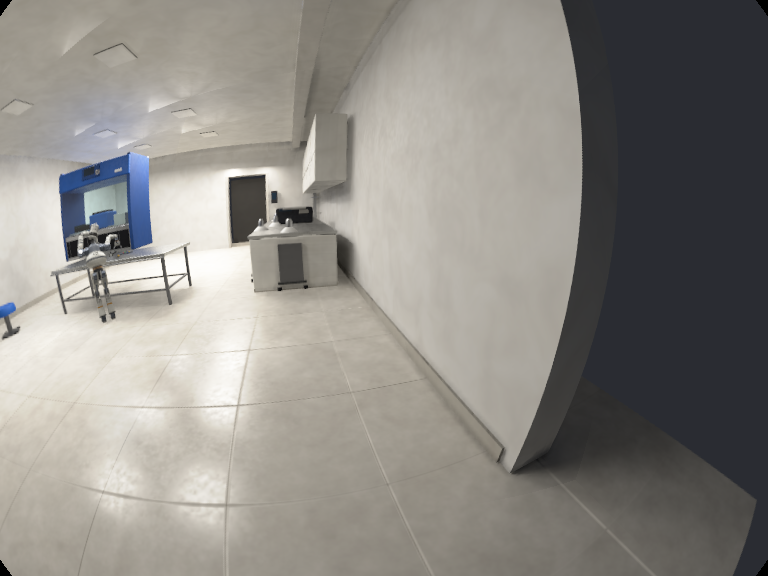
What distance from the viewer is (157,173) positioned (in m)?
6.77

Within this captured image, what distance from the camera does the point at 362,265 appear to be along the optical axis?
3.77 metres

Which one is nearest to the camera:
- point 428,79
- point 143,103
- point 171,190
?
point 428,79

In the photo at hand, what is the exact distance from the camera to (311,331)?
9.159ft

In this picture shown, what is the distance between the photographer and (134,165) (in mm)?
3434

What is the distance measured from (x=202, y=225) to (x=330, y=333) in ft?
25.79

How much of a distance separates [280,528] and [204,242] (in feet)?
30.83

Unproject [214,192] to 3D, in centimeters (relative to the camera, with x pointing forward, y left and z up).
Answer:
(769.6, 548.9, 309.3)

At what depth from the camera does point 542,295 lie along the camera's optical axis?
99.0 centimetres

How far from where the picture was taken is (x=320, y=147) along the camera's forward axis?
3.83 metres

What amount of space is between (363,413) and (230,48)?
13.733 ft

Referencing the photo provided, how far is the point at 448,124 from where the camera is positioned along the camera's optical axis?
4.791 ft

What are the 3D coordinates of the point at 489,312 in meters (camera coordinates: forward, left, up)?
(1.330, -0.520, -0.121)

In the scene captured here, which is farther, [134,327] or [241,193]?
[241,193]

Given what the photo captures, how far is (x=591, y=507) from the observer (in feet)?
2.67

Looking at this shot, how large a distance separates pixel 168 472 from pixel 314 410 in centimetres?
101.7

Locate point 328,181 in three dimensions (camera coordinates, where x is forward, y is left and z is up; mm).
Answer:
(4113, 857, 1644)

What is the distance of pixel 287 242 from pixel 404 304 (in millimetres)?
2306

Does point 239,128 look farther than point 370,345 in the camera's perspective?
Yes

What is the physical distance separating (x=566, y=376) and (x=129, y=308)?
5.14 m

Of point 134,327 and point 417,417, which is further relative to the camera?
point 134,327

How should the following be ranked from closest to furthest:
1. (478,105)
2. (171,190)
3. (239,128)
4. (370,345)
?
(478,105) < (370,345) < (239,128) < (171,190)

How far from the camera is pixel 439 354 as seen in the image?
1.87m
